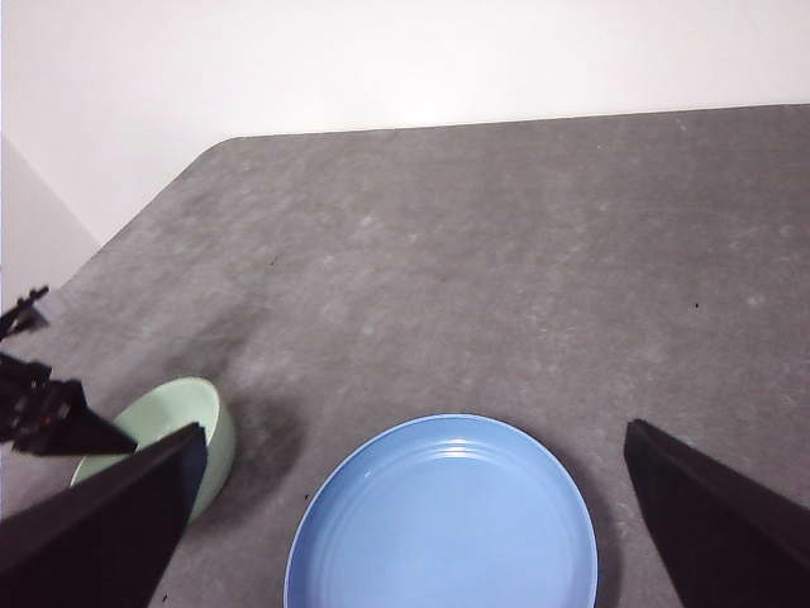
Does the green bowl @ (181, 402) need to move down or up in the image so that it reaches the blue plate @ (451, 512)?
Down.

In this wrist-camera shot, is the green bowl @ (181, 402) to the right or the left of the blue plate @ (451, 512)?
Left.

